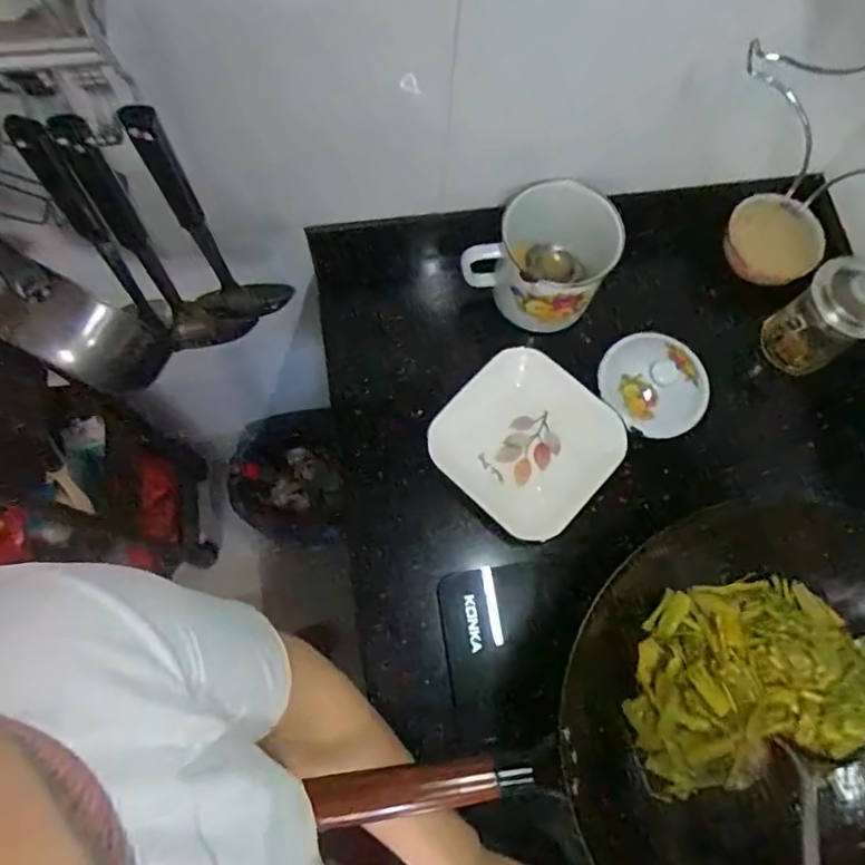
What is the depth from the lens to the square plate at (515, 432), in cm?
69.0
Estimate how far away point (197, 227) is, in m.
0.49
